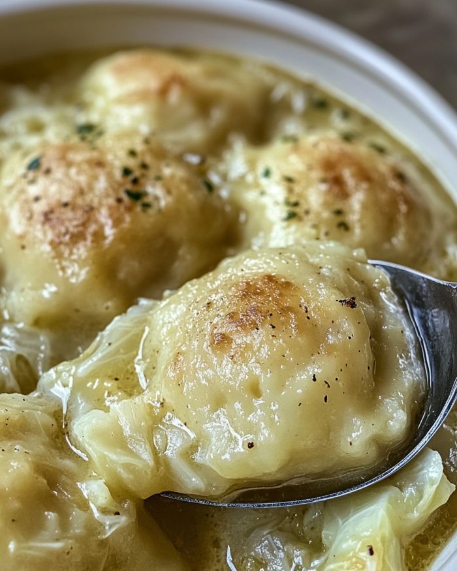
physical length of the dumpling at (247, 378): 6.2 cm
